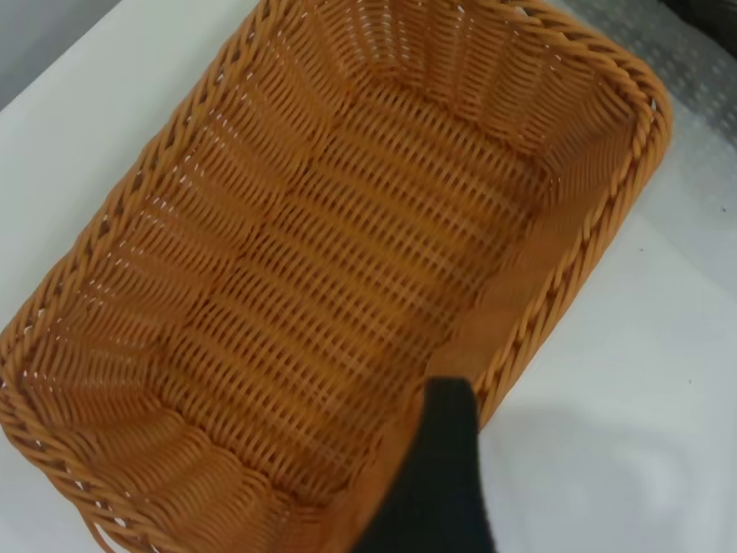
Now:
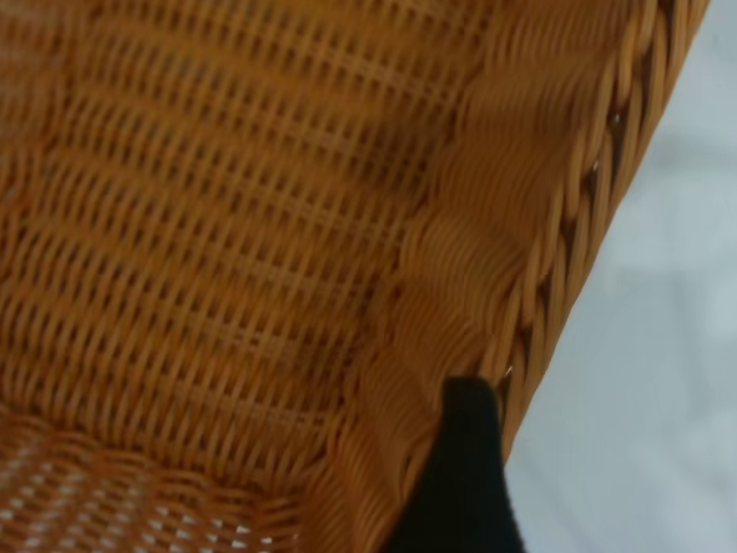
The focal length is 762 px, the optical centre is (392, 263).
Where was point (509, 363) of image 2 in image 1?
[484, 385]
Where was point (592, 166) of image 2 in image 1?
[552, 290]
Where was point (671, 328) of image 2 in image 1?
[615, 469]
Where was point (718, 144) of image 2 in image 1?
[668, 346]
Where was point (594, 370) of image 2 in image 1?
[554, 485]
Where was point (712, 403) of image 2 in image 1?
[636, 535]
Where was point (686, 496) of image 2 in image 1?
out of view
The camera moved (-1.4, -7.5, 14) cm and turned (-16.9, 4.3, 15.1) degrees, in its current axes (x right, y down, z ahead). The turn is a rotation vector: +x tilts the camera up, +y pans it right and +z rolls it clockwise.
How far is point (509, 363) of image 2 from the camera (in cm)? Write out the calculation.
In image 1: (484, 385)
Lens distortion: small
Without the rotation = (484, 385) rotated by (16.9, -4.3, -15.1) degrees = (425, 140)
Shift in y = 140 - 363 = -223 px
Pixels from centre = 140 - 263 = -123 px
Depth = (focal length × move down - pixels from centre × move ahead) / shift = (762 × (-7.5) - (-123) × 14) / (-223) = (-5715 - (-1722)) / (-223) = -3993 / (-223) = 17.9 cm
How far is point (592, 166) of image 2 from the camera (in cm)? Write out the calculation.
In image 1: (552, 290)
Lens distortion: small
Without the rotation = (552, 290) rotated by (16.9, -4.3, -15.1) degrees = (470, 27)
Shift in y = 27 - 166 = -139 px
Pixels from centre = 27 - 263 = -236 px
Depth = (focal length × move down - pixels from centre × move ahead) / shift = (762 × (-7.5) - (-236) × 14) / (-139) = (-5715 - (-3304)) / (-139) = -2411 / (-139) = 17.3 cm
